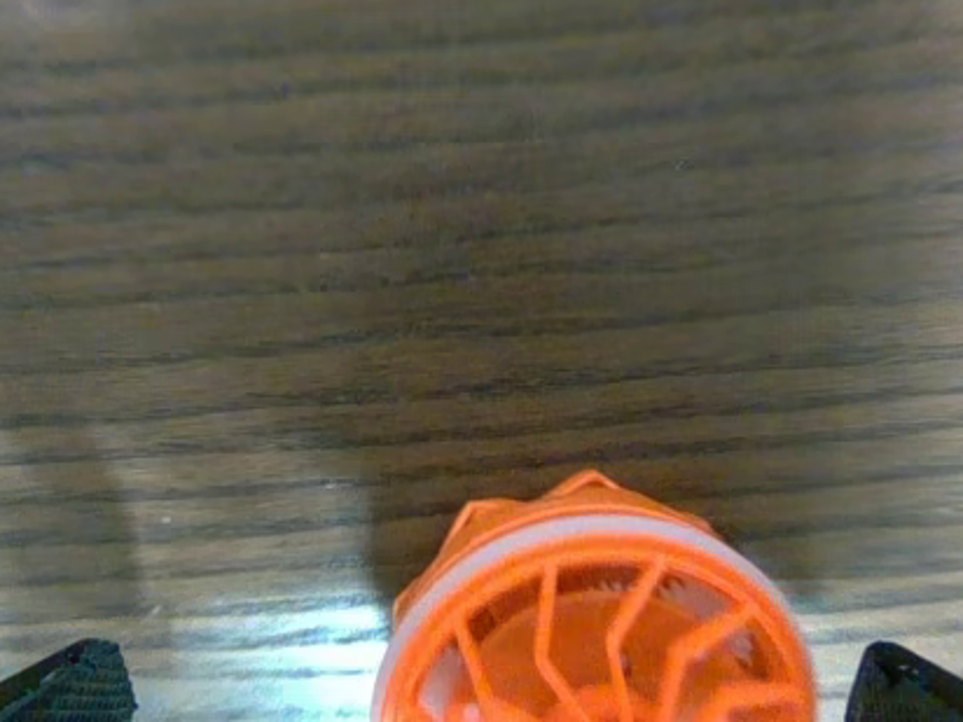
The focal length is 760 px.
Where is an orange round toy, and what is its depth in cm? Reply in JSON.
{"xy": [597, 702], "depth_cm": 8.1}
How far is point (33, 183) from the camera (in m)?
0.09
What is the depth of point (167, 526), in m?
0.10
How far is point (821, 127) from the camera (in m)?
0.10
